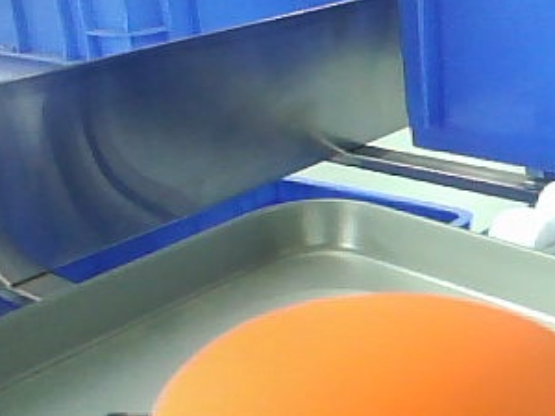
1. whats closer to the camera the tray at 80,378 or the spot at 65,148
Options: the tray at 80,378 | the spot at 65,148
the tray at 80,378
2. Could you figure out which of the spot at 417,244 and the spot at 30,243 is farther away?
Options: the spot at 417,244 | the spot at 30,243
the spot at 30,243
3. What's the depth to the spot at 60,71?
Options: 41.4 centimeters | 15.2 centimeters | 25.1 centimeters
41.4 centimeters
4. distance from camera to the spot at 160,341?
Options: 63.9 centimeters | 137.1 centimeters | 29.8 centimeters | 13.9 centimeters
29.8 centimeters
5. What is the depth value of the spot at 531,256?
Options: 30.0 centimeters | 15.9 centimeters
30.0 centimeters
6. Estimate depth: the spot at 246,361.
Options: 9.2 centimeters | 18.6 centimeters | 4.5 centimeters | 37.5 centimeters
9.2 centimeters
